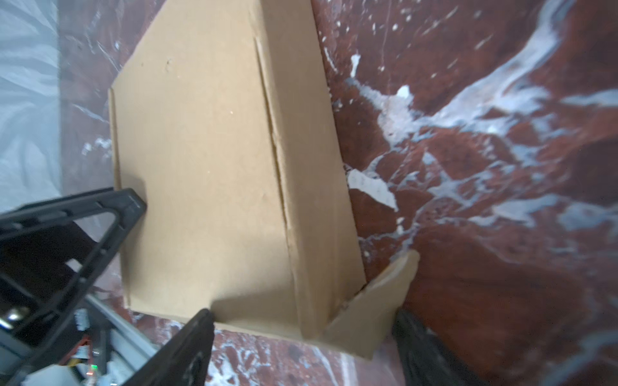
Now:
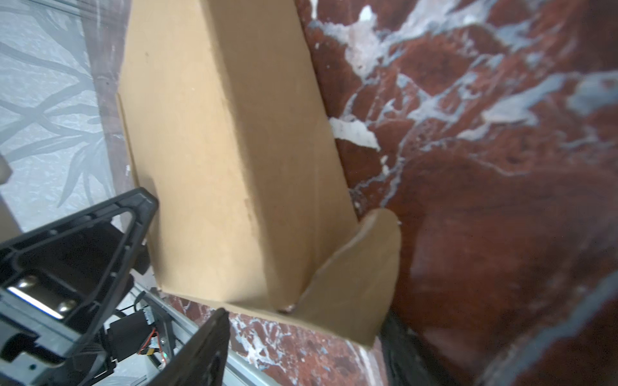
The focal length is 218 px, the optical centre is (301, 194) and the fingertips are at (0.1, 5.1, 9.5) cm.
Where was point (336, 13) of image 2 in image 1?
[375, 81]
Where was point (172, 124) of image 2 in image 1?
[189, 140]
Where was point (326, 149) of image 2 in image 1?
[342, 195]
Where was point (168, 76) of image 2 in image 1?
[196, 91]
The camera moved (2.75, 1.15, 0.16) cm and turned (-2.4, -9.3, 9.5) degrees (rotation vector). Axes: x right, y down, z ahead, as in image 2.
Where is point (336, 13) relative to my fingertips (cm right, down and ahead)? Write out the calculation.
Match in image 1: (375, 81)
Lens distortion: small
Without the rotation = (375, 81) rotated by (2.4, 9.3, -9.5) degrees = (396, 46)
Parallax in x = 396 - 336 = 60 px
Pixels from centre = 396 - 301 = 95 px
Depth = (focal length · move right - pixels from centre · move ahead) / parallax = (218 · 2.75 - 95 · 0.16) / 60 = (599.5 - 15.2) / 60 = 584.3 / 60 = 9.7 cm
Right of the camera ≈ 1.6 cm
Down from the camera ≈ -7.6 cm
Offset = (right, down, depth) - fingertips = (1.6, -7.6, 9.7) - (0.1, 5.1, 9.5) = (1.5, -12.7, 0.2) cm
If I closed now, would that point be between the fingertips? no
